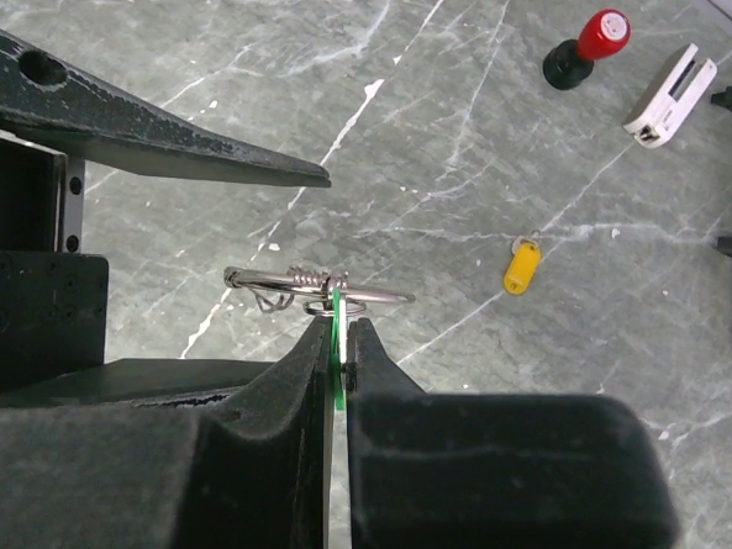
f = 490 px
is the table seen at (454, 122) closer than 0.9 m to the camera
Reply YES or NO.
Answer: YES.
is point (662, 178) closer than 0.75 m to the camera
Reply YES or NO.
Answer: YES.
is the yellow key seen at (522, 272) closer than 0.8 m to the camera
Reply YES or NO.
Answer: YES.
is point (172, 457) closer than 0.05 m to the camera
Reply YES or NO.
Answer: YES.
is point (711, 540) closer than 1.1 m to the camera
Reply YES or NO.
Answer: YES.
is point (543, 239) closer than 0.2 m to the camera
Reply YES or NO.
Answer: NO.
